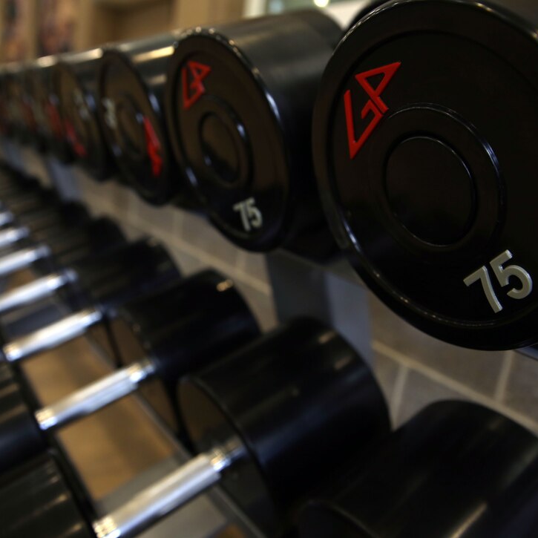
Q1. How long is the round weight plate near (x=251, y=124) at its longest point?
Options: 73 mm | 149 mm | 305 mm | 622 mm
A1. 149 mm

Q2. Determine whether the recessed circle on weight plate near (x=430, y=190) is narrower than 40 mm.
Options: Yes | No
A2. No

Q3. For my depth test, please say which of the recessed circle on weight plate near (x=430, y=190) and the black dumbbell near (x=236, y=432) is the farther object.
Options: the recessed circle on weight plate | the black dumbbell
A3. the black dumbbell

Q4. Work out whether the round weight plate near (x=251, y=124) or the red triangular logo near (x=369, y=105) is the more distant one.
Options: the round weight plate | the red triangular logo
A4. the round weight plate

